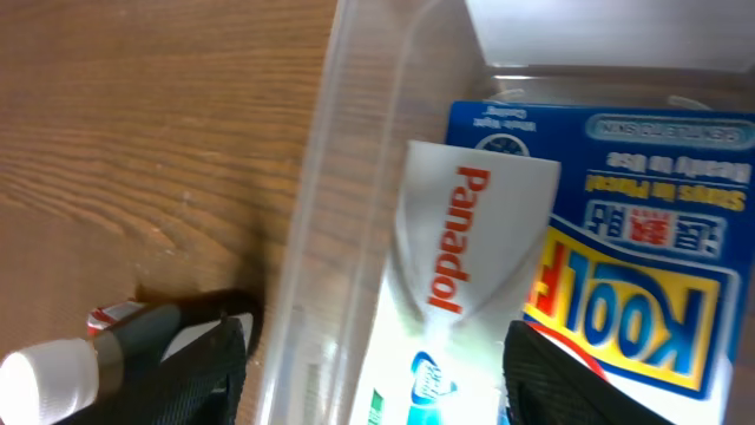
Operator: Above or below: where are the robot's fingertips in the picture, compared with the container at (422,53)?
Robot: Below
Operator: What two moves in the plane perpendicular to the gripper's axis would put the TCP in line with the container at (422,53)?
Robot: Right by 2 cm, up by 7 cm
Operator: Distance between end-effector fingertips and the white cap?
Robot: 13 cm
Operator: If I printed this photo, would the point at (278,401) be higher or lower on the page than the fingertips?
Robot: Lower
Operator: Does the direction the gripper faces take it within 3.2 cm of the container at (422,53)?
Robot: No
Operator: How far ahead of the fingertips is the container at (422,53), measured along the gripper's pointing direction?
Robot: 7 cm
